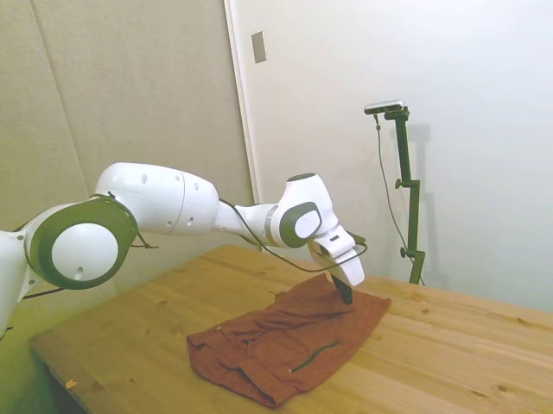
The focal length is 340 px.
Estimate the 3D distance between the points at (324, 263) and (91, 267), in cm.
55.2
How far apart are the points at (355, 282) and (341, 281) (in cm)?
8.6
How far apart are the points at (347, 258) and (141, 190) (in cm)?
43.5
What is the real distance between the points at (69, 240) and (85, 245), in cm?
1.7
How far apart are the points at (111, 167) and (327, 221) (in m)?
0.44
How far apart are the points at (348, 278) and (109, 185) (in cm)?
48.9
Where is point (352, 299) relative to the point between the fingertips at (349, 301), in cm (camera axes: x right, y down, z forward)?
0.4, -0.7, -1.0
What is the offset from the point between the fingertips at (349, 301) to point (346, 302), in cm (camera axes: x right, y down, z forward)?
-1.1, -0.1, -1.0
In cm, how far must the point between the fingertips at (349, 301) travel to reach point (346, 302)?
1.7
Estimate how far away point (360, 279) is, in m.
0.73
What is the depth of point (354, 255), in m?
0.72
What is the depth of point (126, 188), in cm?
47.3
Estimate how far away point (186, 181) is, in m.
0.53
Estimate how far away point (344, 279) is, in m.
0.75
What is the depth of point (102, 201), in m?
0.43
